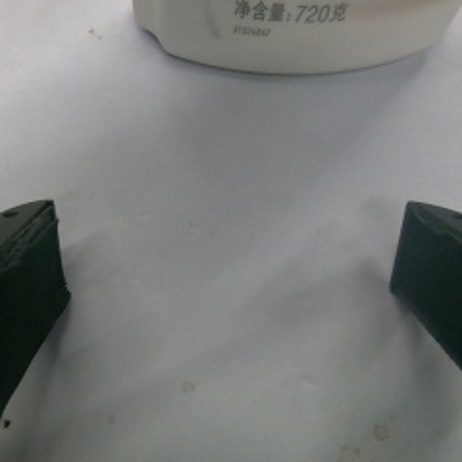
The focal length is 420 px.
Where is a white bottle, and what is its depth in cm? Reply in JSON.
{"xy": [255, 35], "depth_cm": 11.4}
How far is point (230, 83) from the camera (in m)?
0.129
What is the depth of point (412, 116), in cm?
12.6
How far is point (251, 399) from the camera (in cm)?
9.3
